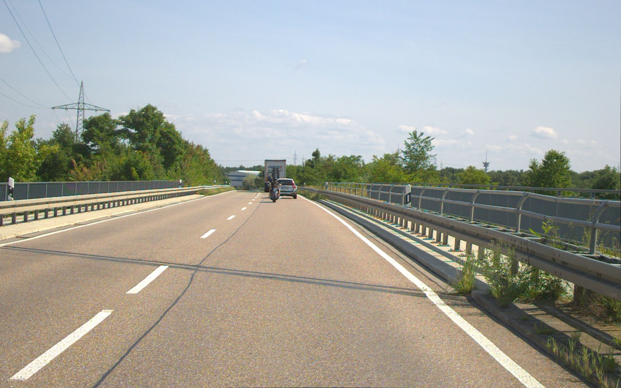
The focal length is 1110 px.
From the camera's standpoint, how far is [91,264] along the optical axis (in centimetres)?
1896

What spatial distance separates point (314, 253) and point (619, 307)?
12.6 meters

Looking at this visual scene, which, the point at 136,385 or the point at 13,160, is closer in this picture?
the point at 136,385

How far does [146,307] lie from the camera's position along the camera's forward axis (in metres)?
13.1

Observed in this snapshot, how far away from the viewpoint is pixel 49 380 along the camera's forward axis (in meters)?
8.60

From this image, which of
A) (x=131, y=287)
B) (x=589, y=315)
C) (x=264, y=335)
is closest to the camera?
(x=264, y=335)

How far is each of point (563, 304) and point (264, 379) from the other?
5.09m

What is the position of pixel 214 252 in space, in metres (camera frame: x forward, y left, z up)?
(22.16, 1.88, -1.24)

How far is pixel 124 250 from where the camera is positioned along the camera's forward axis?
74.2 feet

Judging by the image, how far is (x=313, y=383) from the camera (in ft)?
27.6

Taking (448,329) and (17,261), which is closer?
(448,329)

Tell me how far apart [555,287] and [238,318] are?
12.0ft

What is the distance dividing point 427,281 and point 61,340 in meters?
7.27

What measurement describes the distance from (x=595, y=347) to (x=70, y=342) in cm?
481

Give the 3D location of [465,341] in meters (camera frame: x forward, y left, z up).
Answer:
(10.70, -1.52, -1.45)

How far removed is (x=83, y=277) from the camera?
1671 centimetres

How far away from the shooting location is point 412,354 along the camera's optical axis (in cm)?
991

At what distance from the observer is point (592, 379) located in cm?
825

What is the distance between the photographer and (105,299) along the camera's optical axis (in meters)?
14.0

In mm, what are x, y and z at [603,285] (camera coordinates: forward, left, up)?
(10442, -2776, -891)

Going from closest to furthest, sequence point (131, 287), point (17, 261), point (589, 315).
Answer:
point (589, 315) → point (131, 287) → point (17, 261)

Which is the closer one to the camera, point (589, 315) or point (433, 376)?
point (433, 376)

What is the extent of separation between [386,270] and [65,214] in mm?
18269
